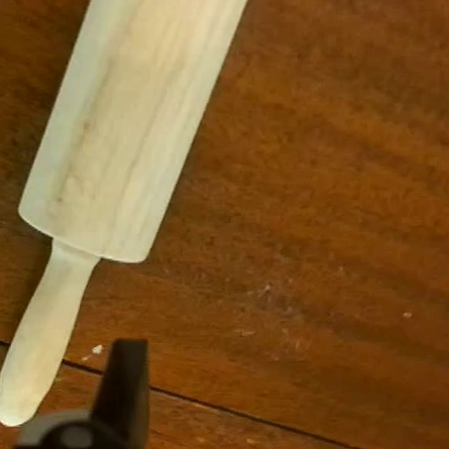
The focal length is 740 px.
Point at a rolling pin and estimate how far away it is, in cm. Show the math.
Position in the image: (153, 98)
Edge pixels: (42, 137), (174, 188)
Apparent size = sqrt((174 - 42)^2 + (188 - 137)^2) = 142 px
Physical size: about 6.0 cm
Distance from the camera = focal length * physical size / apparent size = 740 * 6.0 / 142 = 31.3 cm
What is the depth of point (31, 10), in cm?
31.2
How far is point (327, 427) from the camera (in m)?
0.403
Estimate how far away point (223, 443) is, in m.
0.392
